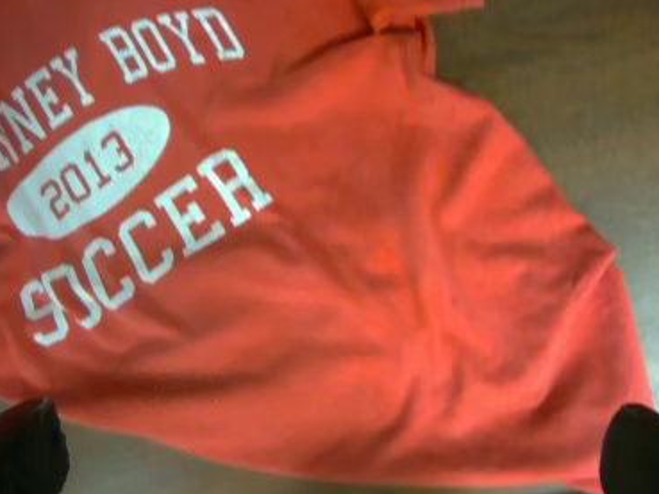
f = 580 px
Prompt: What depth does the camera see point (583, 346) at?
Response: around 40.3 cm

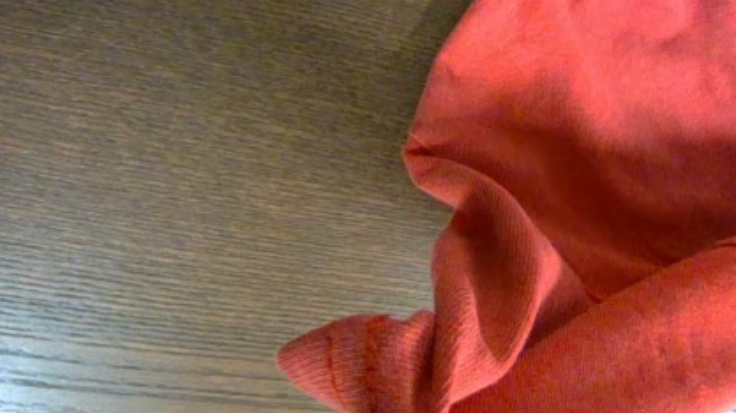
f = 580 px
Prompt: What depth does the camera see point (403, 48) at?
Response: around 19.1 cm

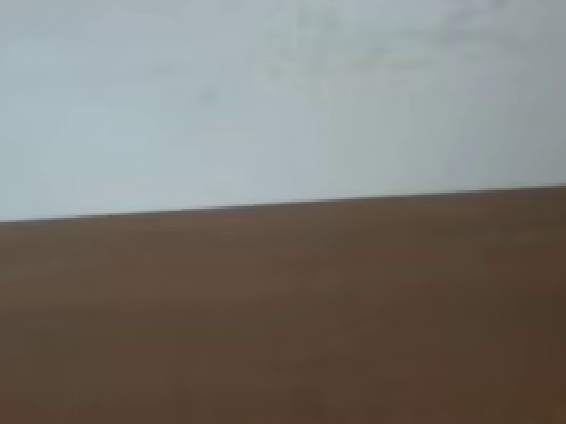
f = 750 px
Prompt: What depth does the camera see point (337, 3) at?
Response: around 58.0 cm

